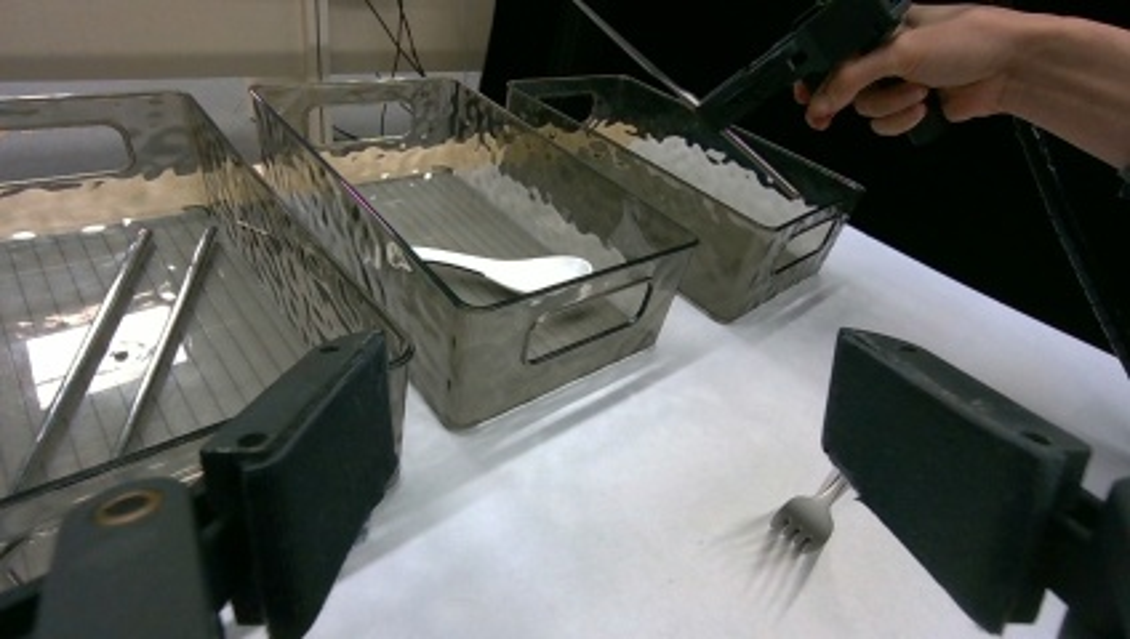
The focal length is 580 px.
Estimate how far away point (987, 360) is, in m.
0.428
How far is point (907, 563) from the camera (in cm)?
26.9
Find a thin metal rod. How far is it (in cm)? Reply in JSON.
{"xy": [73, 390], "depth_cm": 24.9}
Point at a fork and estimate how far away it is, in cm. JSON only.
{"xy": [803, 523], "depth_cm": 26.6}
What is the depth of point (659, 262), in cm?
29.7
